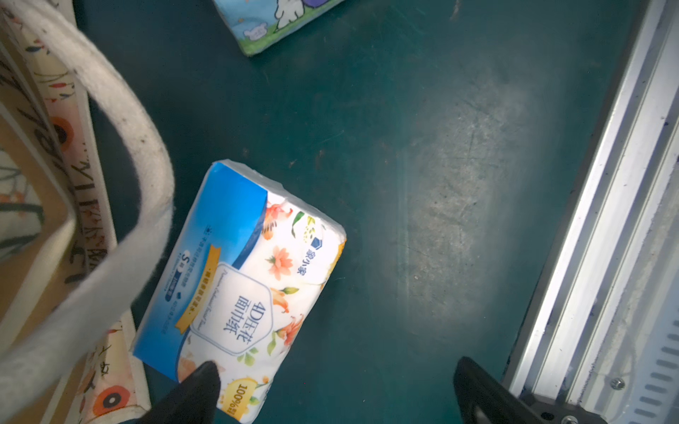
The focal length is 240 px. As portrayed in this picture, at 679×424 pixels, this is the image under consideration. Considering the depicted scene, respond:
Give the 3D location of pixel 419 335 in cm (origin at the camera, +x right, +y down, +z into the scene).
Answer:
(7.2, 9.1, 20.5)

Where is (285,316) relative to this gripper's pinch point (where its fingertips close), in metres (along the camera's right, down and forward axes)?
(-0.028, -0.001, 0.038)

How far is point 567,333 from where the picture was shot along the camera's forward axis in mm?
199

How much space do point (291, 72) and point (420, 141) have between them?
11.3 cm

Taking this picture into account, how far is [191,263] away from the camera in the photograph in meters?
0.130

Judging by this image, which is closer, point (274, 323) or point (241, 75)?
point (274, 323)

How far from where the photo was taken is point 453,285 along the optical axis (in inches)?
7.83

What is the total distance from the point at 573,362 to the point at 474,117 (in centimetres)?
21.1

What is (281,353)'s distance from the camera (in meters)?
0.138

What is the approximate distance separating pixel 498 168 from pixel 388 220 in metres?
0.095

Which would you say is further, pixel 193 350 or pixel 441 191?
pixel 441 191

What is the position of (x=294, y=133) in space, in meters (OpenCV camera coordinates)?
(-0.034, -0.067, 0.191)

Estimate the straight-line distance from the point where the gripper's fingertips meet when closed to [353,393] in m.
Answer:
0.150

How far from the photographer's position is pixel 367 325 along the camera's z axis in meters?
0.205

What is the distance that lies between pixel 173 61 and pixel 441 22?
0.211 meters

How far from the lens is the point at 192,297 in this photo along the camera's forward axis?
5.15 inches

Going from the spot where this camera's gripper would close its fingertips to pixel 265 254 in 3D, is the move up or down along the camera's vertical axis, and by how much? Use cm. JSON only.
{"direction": "up", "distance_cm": 3.4}

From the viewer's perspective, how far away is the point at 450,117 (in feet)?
0.607

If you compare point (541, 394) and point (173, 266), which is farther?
point (541, 394)

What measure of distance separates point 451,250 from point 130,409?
309mm

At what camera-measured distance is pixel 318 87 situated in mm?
186

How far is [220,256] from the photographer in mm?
128

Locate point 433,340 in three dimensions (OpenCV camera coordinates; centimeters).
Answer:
(8.4, 9.5, 20.5)

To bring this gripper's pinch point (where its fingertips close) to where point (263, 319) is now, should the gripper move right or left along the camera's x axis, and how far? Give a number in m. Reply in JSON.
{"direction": "left", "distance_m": 0.040}

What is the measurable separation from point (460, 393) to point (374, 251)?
0.116 m
